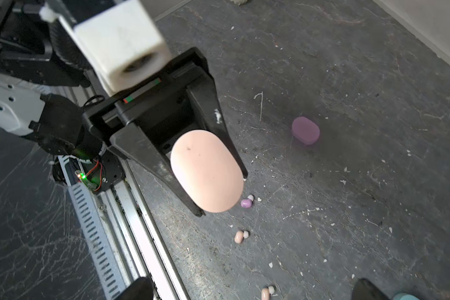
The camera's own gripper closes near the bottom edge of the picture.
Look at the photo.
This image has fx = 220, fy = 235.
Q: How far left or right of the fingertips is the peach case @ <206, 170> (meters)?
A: left by 0.036 m
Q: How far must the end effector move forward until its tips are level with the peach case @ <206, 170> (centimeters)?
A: 7.6 cm
